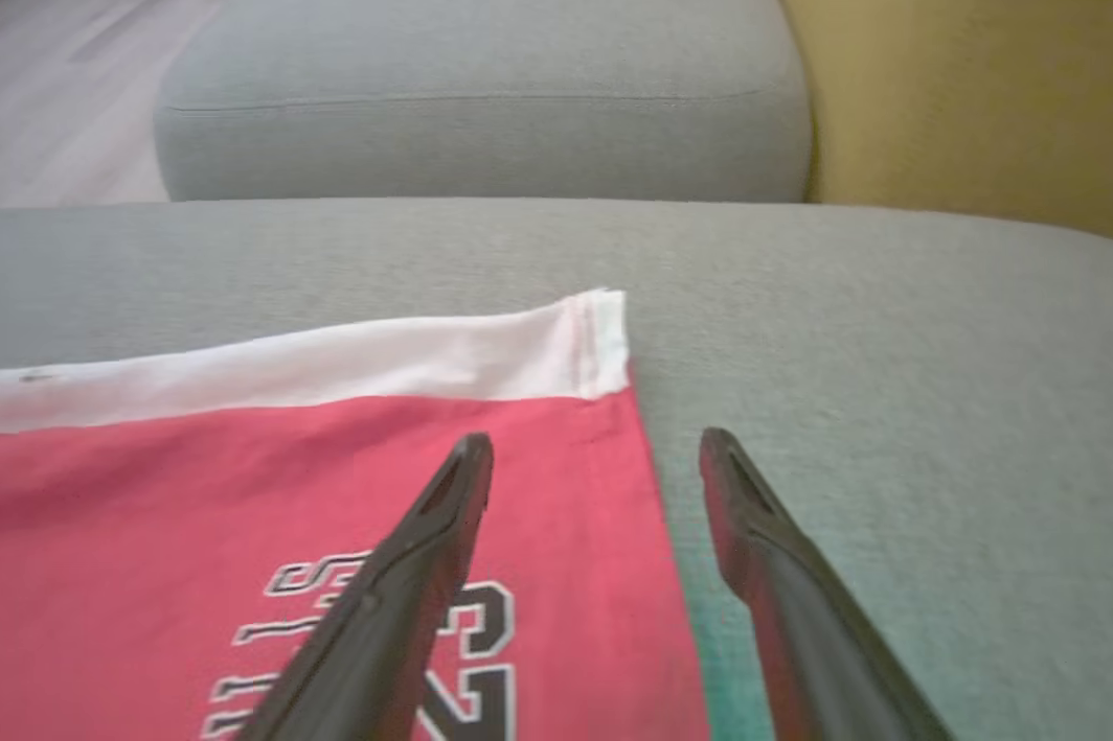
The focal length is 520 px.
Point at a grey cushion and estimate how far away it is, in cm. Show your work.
Location: (348, 91)
Opposite edges: (161, 95), (804, 95)
Span in pixels = 804 - 161 = 643 px
Real span ~ 51.3 cm
Depth = focal length * real span / span in pixels = 520 * 51.3 / 643 = 41.5 cm
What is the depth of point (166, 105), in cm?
40.0
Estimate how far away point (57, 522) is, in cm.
14.7
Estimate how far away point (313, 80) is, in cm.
38.9
